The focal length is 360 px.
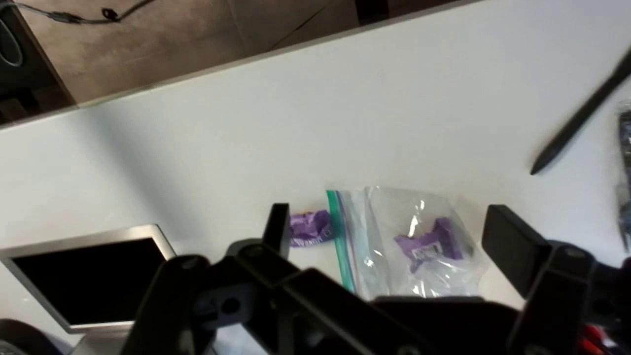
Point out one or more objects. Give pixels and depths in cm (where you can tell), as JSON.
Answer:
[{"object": "clear bag", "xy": [360, 246]}, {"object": "purple packet", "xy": [311, 228], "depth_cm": 40.8}]

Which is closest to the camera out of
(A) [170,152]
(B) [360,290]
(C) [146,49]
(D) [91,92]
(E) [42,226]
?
(A) [170,152]

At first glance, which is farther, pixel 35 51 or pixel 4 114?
pixel 4 114

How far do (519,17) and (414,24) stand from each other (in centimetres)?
7.8

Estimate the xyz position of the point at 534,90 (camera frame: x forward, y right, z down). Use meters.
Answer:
(0.304, 0.181, -0.074)

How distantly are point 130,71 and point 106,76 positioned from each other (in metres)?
0.106

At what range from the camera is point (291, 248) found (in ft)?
1.468

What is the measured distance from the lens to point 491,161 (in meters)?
0.344

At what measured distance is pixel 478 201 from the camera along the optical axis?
1.210 ft

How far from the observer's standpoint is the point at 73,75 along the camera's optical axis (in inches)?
53.28

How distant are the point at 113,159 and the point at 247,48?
35.32 inches

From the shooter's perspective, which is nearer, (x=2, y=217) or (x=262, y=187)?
(x=262, y=187)

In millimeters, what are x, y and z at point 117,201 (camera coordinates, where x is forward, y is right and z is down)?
(454, -253, 29)

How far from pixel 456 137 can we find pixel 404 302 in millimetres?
273

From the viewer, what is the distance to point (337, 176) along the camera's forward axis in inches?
15.01

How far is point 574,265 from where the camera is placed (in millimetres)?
109

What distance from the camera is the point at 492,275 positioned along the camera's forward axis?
388mm

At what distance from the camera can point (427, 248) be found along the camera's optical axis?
0.388 meters
